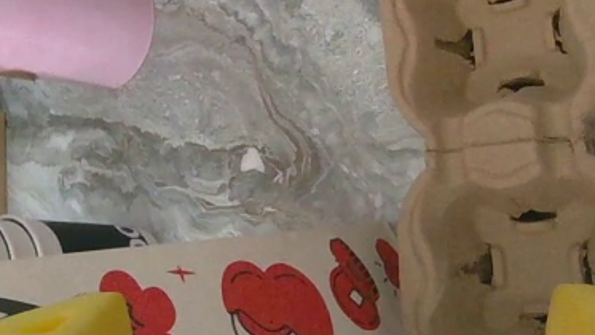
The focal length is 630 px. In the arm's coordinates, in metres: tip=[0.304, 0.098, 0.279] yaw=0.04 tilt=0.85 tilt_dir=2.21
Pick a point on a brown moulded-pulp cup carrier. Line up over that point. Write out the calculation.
Brown moulded-pulp cup carrier: pixel (506, 161)
Going straight down, the gripper lands at: (592, 255)
Offset right in the image ≈ -0.028 m
Offset up in the image ≈ 0.038 m
Image right, in the arm's axes = (cos(yaw), sin(yaw)) = (cos(0.04), sin(0.04)) = (0.999, 0.040)
Image up, in the arm's axes = (-sin(yaw), cos(yaw)) = (-0.040, 0.999)
Move = offset right · image right + offset up · image up = -0.028 · (0.999, 0.040) + 0.038 · (-0.040, 0.999) = (-0.029, 0.037) m
Goal = tip + move = (0.304, 0.098) + (-0.029, 0.037) = (0.275, 0.135) m
Length of the move = √((-0.029)² + 0.037²) = 0.047 m
Lined up before moving (within 0.02 m)? 0.047 ≥ 0.02, so no
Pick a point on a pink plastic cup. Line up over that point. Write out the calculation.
Pink plastic cup: pixel (51, 18)
Going straight down, the gripper lands at: (592, 255)
Offset right in the image ≈ -0.345 m
Offset up in the image ≈ 0.161 m
Image right, in the arm's axes = (cos(yaw), sin(yaw)) = (cos(0.04), sin(0.04)) = (0.999, 0.040)
Image up, in the arm's axes = (-sin(yaw), cos(yaw)) = (-0.040, 0.999)
Move = offset right · image right + offset up · image up = -0.345 · (0.999, 0.040) + 0.161 · (-0.040, 0.999) = (-0.351, 0.147) m
Goal = tip + move = (0.304, 0.098) + (-0.351, 0.147) = (-0.047, 0.245) m
Length of the move = √((-0.351)² + 0.147²) = 0.381 m
Lined up before moving (within 0.02 m)? 0.381 ≥ 0.02, so no
